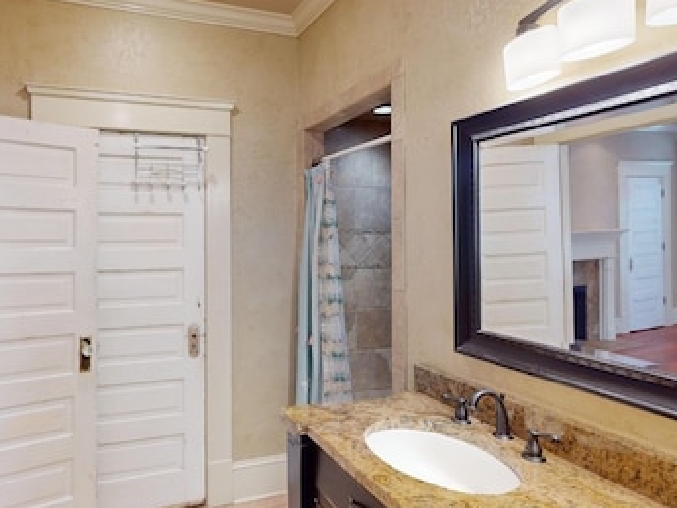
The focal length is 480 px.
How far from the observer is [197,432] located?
2523 millimetres

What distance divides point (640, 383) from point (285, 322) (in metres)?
1.84

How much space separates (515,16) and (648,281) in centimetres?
81

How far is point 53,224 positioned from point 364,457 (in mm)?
1661

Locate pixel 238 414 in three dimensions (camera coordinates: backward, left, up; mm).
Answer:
(-2654, 595, -909)

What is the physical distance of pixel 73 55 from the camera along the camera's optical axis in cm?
216

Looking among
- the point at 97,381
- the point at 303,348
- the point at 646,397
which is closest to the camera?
the point at 646,397

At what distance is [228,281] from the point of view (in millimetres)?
2571

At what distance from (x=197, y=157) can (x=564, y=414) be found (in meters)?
1.97

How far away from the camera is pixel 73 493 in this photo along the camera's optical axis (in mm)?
2069

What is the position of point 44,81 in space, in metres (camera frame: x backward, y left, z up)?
(-2.10, 1.48, 0.86)

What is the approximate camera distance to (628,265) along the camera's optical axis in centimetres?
132

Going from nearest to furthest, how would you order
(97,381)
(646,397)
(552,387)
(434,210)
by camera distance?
(646,397), (552,387), (434,210), (97,381)

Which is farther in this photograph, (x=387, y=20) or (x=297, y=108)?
(x=297, y=108)

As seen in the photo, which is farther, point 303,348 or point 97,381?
point 303,348

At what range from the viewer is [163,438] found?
2.44 meters

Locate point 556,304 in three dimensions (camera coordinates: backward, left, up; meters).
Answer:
(-1.46, -0.57, -0.14)

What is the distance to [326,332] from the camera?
259 centimetres

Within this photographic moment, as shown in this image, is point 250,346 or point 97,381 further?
point 250,346

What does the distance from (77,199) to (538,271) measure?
1884mm

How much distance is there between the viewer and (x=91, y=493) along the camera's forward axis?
2.12m

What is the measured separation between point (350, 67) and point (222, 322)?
1.47 metres

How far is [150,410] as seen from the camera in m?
2.40
